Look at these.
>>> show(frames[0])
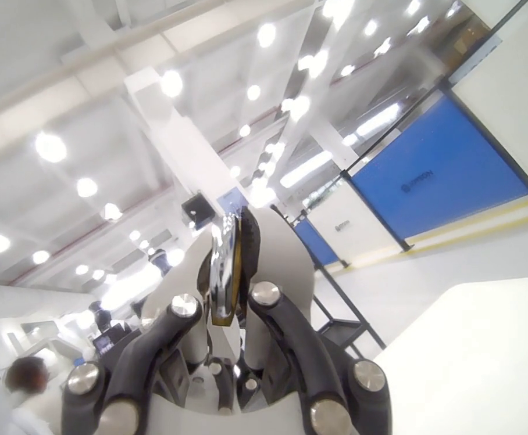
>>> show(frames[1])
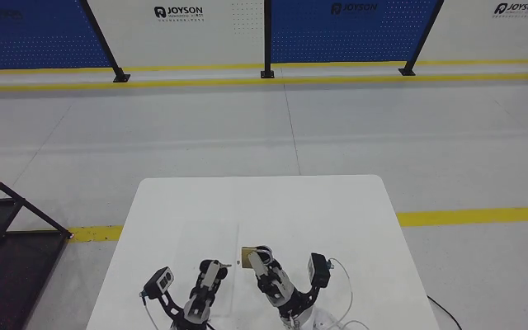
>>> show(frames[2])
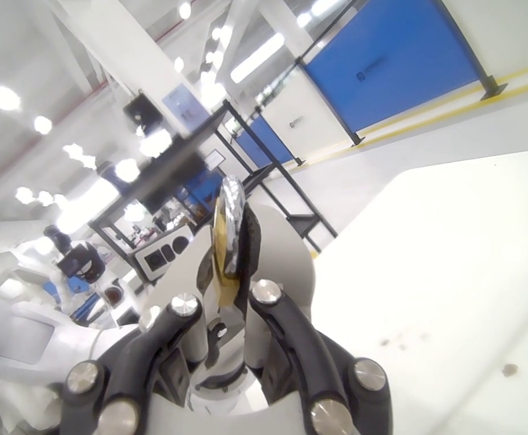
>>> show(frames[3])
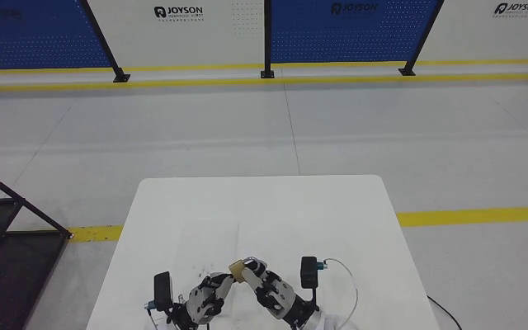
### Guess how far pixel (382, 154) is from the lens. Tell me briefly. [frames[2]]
Pixel (382, 154) lies at roughly 2.69 m from the camera.

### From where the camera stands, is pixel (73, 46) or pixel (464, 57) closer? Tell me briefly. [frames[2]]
Comparing how far pixel (73, 46) and pixel (464, 57) are from the camera, the nearer is pixel (464, 57).

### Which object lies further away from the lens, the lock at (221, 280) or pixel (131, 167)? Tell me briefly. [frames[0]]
Depth comparison of the lock at (221, 280) and pixel (131, 167): the farther is pixel (131, 167).

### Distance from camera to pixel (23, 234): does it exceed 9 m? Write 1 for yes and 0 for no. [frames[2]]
0

